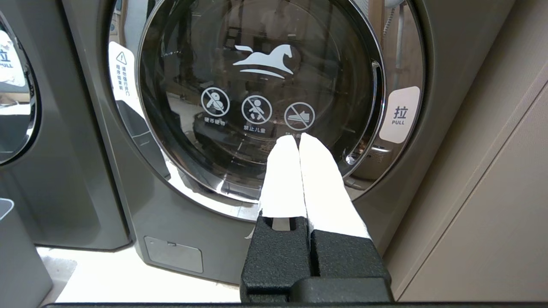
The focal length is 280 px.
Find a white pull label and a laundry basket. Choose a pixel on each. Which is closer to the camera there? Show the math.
White pull label: at (404, 97), depth ~ 44.1 cm
Laundry basket: at (25, 280), depth ~ 63.5 cm
Comparison: 44.1 < 63.5
Closer: white pull label
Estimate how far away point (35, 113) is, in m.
0.568
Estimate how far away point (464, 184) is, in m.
0.508
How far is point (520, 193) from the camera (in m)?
0.481
